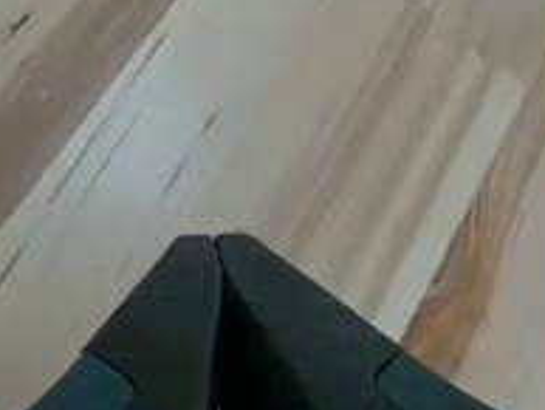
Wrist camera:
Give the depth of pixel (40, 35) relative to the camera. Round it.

20 cm

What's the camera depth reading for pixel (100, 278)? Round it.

20 cm

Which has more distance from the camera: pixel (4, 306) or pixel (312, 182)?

Pixel (312, 182)

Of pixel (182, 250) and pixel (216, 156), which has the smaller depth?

Pixel (182, 250)

